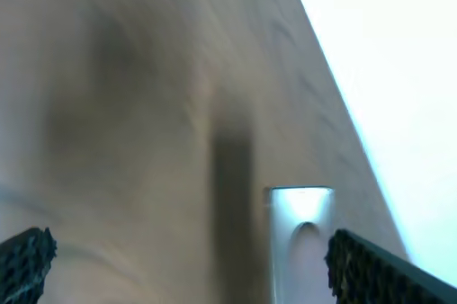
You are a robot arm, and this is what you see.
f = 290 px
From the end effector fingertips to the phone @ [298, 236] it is 0.162 m.
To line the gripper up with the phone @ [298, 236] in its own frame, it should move 0.084 m to the right and 0.095 m down.
